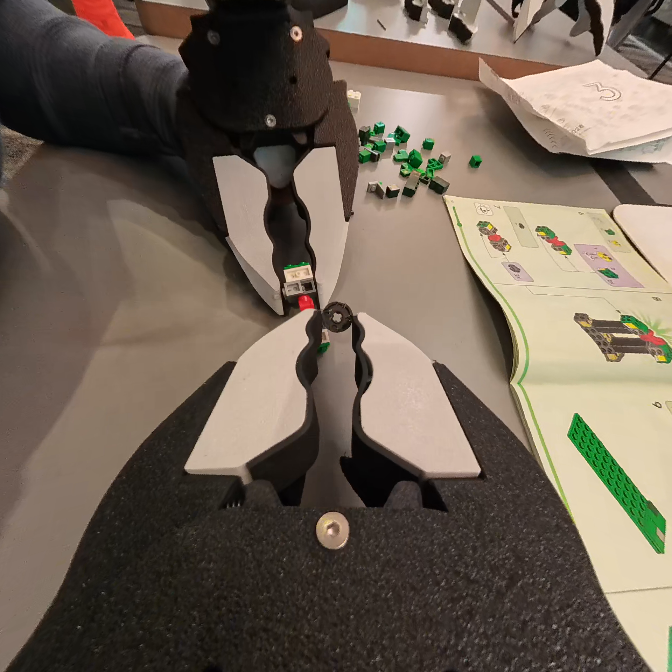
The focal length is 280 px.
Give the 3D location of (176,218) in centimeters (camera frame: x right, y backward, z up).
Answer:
(-12.5, -22.0, 9.2)

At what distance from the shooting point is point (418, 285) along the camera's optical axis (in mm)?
214

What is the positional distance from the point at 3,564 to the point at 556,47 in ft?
2.710

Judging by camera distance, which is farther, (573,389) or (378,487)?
(573,389)

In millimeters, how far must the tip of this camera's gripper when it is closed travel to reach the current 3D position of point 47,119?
292

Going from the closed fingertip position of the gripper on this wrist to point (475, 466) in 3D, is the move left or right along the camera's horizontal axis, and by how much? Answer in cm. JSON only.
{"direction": "right", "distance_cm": 3.2}

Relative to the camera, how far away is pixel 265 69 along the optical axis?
0.469 feet

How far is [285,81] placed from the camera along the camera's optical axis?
0.477 feet

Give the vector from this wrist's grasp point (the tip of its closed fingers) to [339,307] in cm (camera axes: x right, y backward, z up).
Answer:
(0.2, -0.1, 0.5)

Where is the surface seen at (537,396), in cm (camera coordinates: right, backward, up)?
(12.6, -17.6, -3.8)

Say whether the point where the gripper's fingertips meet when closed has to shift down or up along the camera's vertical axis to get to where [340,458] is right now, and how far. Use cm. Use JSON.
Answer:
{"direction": "down", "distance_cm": 7.4}

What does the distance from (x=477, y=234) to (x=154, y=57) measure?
272 millimetres

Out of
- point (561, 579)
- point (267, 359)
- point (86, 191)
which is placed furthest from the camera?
point (86, 191)

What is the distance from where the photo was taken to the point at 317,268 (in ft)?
0.560

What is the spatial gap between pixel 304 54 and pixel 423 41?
39.6cm

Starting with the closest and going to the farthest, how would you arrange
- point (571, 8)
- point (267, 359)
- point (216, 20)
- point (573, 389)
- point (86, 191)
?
point (267, 359), point (216, 20), point (573, 389), point (86, 191), point (571, 8)

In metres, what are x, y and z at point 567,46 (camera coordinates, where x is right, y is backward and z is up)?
(0.387, -0.472, 0.484)

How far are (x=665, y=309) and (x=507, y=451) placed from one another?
26.0 centimetres

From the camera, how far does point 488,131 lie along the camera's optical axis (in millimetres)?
352

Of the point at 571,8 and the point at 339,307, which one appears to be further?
the point at 571,8

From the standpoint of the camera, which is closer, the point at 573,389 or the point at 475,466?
the point at 475,466

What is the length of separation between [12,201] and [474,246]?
36.2 cm

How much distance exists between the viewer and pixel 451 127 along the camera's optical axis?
1.133 feet

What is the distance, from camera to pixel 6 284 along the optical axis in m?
0.176

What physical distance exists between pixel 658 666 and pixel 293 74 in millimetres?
319

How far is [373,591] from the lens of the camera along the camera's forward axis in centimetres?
4.3

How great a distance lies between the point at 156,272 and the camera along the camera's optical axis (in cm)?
19.3
